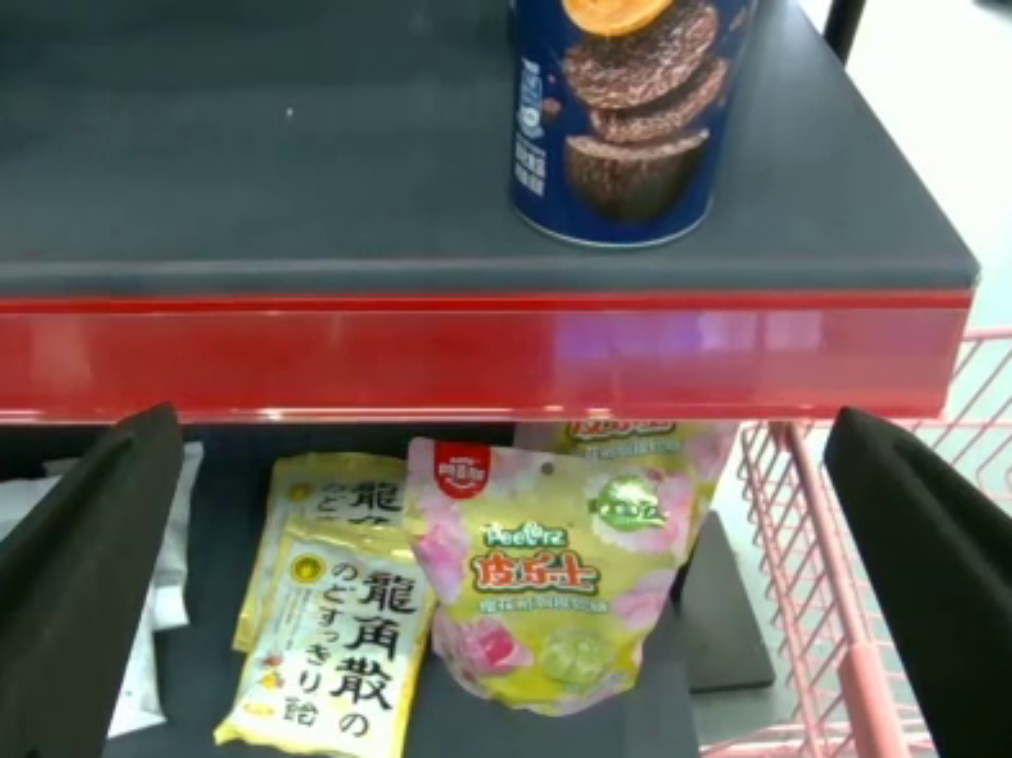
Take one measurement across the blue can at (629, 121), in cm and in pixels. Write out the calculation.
Real span ≈ 5.8 cm
Opposite edges: (516, 118), (724, 124)
Span in pixels = √((724 - 516)² + (124 - 118)²) = 208 px
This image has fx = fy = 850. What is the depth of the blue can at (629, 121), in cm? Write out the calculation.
Distance = focal length × real span / span in pixels = 850 × 5.8 / 208 = 23.7 cm
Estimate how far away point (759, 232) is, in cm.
25.8
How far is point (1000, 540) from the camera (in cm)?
9.5
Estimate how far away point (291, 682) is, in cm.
59.4
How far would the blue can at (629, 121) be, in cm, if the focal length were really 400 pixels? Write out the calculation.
Distance = focal length × real span / span in pixels = 400 × 5.8 / 208 = 11.2 cm
